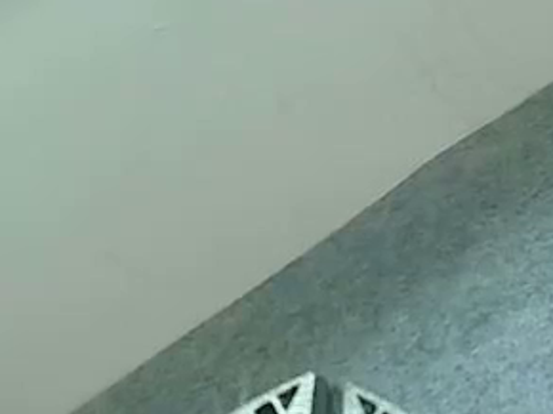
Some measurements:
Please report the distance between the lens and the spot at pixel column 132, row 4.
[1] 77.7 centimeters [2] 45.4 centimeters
2
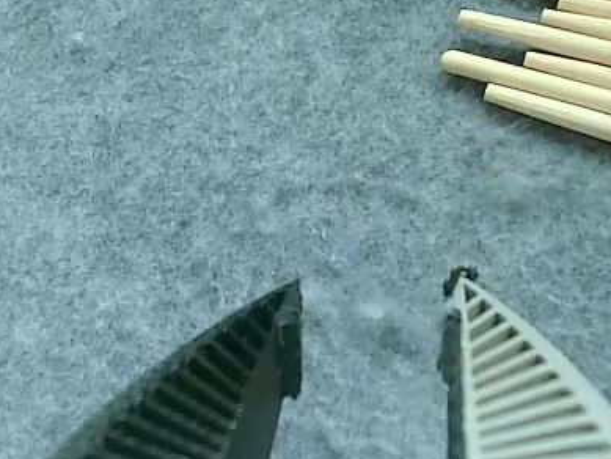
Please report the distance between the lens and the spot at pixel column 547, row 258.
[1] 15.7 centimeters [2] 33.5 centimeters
1
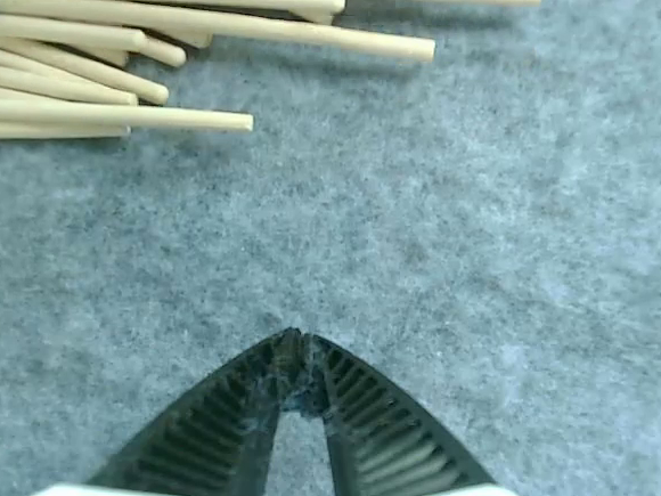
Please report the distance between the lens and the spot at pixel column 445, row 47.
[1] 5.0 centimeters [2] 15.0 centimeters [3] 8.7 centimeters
2
